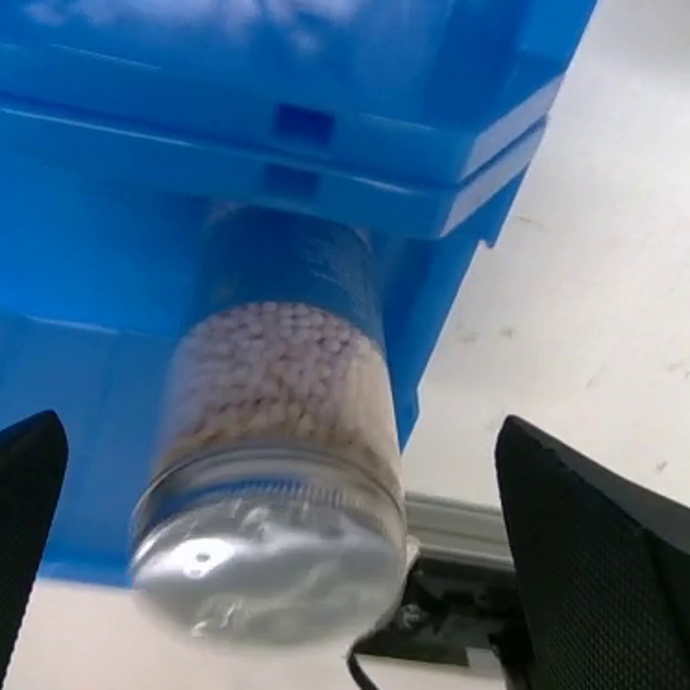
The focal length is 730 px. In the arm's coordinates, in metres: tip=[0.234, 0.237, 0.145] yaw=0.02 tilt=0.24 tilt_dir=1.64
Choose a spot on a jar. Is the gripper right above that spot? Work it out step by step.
Jar: pixel (274, 489)
Spot straight below the gripper: (278, 432)
Error right in the picture ≈ 0.000 m
Error up in the picture ≈ 0.000 m
Picture right, in the arm's axes = (cos(yaw), sin(yaw)) = (cos(0.02), sin(0.02)) = (1.000, 0.020)
Picture up, in the arm's axes = (-sin(yaw), cos(yaw)) = (-0.020, 1.000)
Move = error right * picture right + error up * picture up = 0.000 * (1.000, 0.020) + 0.000 * (-0.020, 1.000) = (0.000, 0.000) m
New position = tip + move = (0.234, 0.237) + (0.000, 0.000) = (0.234, 0.237) m
Distance to move = sqrt(0.000^2 + 0.000^2) = 0.000 m
Lined up (within 0.02 m)? 0.000 < 0.02, so yes
